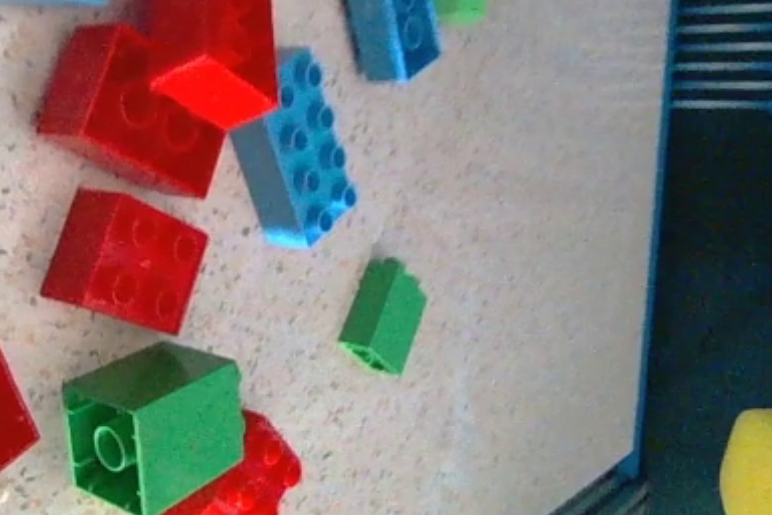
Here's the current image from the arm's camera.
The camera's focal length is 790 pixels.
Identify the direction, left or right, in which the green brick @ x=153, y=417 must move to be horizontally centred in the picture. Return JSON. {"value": "right"}
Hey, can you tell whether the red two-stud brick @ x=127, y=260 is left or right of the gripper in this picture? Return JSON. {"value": "left"}
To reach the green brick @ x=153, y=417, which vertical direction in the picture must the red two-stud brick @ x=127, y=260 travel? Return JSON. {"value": "down"}
